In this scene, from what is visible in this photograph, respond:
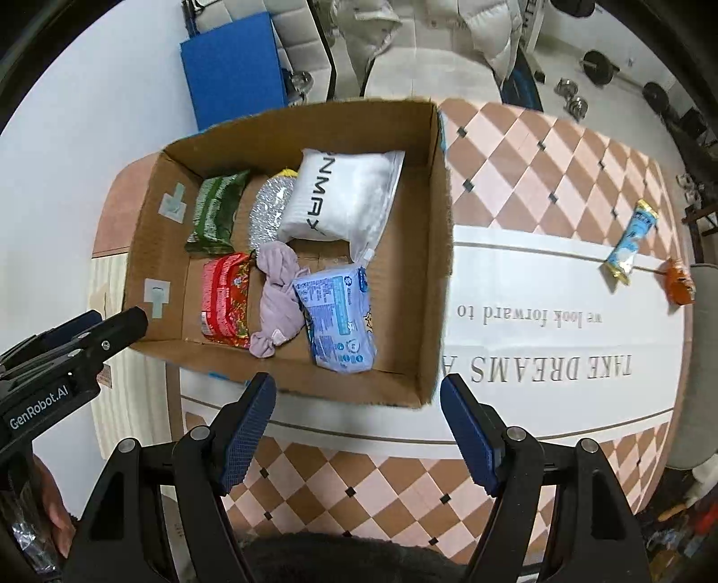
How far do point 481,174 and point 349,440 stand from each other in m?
0.355

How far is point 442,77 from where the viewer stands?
24.07 inches

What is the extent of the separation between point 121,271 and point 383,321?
49.3 cm

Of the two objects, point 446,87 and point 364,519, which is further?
point 446,87

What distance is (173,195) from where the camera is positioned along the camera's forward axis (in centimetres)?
29.1

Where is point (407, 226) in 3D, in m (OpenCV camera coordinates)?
(0.054, -0.085, 0.290)

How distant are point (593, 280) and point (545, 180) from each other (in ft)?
0.470

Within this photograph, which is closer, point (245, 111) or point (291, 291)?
point (291, 291)

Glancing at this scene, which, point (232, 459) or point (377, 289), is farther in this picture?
point (377, 289)

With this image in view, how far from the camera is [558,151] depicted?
267 mm

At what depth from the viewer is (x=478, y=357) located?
277mm

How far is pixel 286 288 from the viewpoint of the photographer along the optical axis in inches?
10.67

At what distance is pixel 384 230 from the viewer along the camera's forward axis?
29.4 centimetres

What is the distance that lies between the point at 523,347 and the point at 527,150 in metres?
0.259

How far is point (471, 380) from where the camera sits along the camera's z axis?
0.276m

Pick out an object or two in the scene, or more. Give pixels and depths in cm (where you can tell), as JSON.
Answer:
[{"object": "tablecloth", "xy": [561, 278], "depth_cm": 26.3}, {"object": "light blue wrapper", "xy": [630, 242]}]

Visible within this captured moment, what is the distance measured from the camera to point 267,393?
10.6 centimetres

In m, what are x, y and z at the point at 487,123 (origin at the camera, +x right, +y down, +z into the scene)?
(0.176, -0.247, 0.285)
